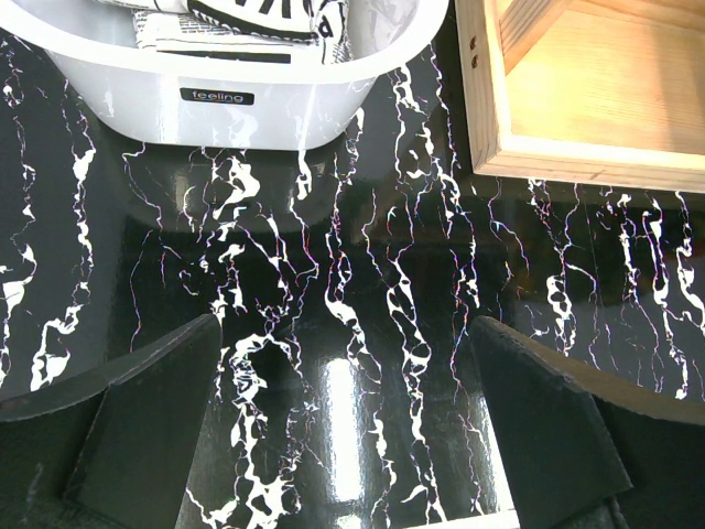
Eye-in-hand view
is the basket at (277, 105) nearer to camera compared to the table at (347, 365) yes
